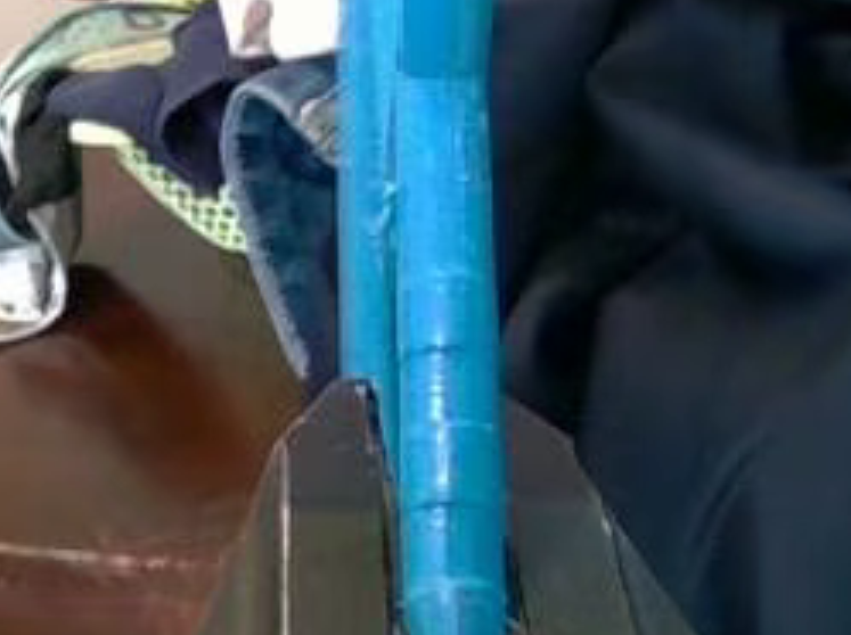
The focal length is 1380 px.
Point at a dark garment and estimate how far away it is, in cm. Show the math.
Position in the image: (169, 107)
Endpoints: (134, 141), (206, 5)
Apparent size = √((206 − 134)² + (141 − 5)²) = 154 px
Physical size ≈ 5.3 cm
Distance = focal length × physical size / apparent size = 1380 × 5.3 / 154 = 47.5 cm
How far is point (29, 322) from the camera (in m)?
0.560
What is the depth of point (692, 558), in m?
0.217
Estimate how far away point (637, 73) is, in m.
0.277
